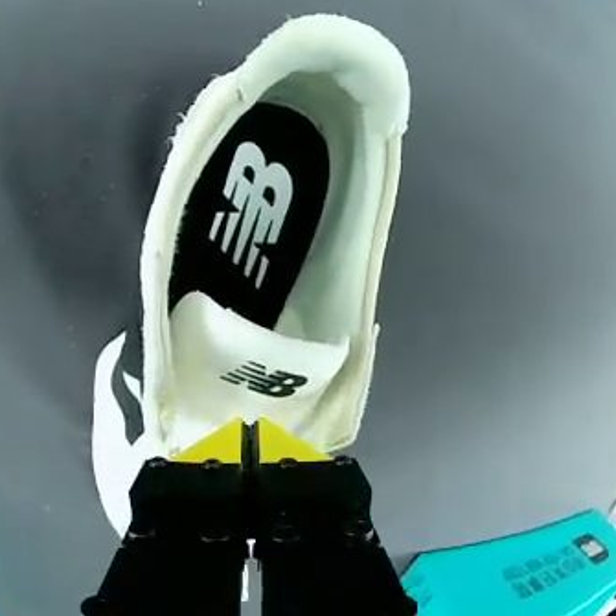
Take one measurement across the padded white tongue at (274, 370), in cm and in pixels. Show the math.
Real span ≈ 5.2 cm
Edge pixels: (175, 370), (337, 370)
Apparent span = 337 - 175 = 162 px
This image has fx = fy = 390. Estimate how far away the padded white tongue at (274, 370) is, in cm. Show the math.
Distance = focal length · real span / apparent span = 390 · 5.2 / 162 = 12.5 cm
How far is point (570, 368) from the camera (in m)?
0.253
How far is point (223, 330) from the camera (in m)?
0.118
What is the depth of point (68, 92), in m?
0.183
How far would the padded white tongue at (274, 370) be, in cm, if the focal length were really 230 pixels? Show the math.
Distance = focal length · real span / apparent span = 230 · 5.2 / 162 = 7.4 cm
